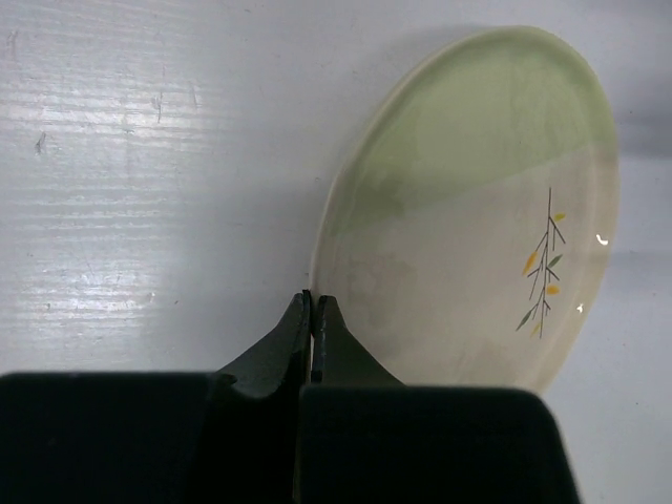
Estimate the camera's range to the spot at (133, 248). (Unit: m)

about 0.186 m

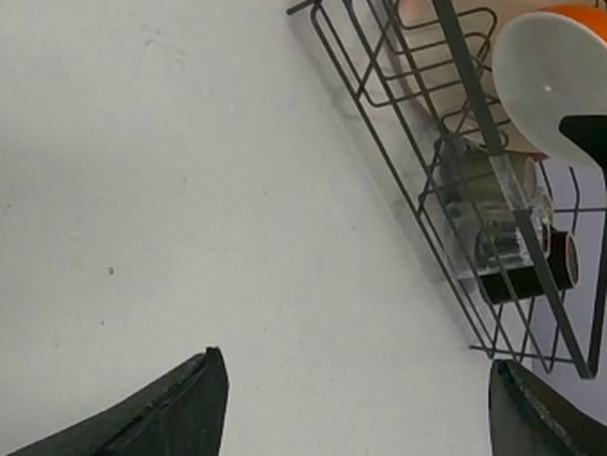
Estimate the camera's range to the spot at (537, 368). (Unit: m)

about 0.817 m

